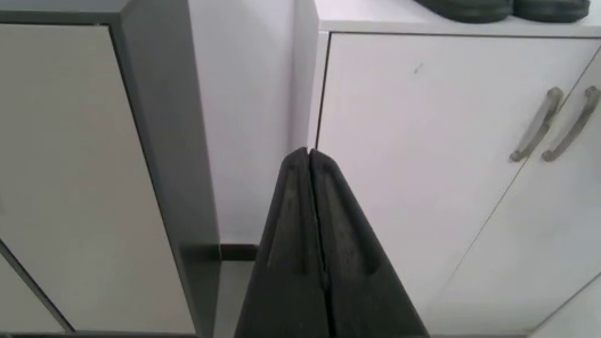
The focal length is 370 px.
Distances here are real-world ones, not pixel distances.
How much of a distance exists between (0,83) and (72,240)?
0.691 ft

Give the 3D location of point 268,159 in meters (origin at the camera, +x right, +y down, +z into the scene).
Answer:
(-0.061, -0.018, 0.690)

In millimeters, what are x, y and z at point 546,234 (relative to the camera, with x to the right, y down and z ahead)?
(310, 83, 482)

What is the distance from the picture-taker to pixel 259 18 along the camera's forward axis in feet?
1.731

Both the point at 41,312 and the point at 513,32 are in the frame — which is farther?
the point at 41,312

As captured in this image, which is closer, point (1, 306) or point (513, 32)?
point (513, 32)

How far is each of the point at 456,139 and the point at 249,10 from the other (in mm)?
333

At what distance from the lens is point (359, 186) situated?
386mm

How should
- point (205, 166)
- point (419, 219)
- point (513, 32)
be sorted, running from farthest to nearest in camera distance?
point (205, 166) > point (419, 219) > point (513, 32)

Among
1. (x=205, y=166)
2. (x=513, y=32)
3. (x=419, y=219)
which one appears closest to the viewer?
(x=513, y=32)

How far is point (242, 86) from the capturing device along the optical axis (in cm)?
59.6

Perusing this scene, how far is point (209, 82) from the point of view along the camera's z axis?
587mm

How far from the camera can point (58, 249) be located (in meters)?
0.441

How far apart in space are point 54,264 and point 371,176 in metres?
0.419

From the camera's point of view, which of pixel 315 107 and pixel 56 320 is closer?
pixel 315 107

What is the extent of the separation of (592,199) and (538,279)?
180 mm

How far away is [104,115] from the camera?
0.325m

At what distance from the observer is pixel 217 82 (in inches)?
23.13

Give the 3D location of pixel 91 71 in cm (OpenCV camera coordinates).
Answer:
(-17.3, -8.1, 29.7)

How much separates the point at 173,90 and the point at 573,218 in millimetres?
504

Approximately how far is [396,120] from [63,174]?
1.089ft

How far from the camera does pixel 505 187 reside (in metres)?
0.412

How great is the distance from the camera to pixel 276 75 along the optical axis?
0.589 meters
